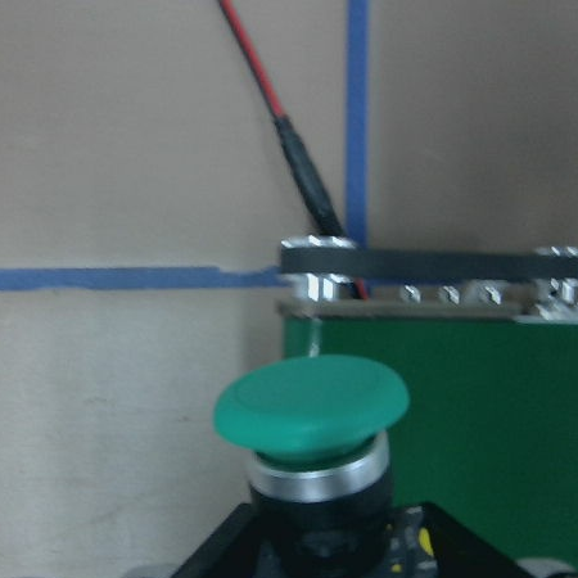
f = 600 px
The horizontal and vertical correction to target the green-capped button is 9 mm left and 41 mm up.
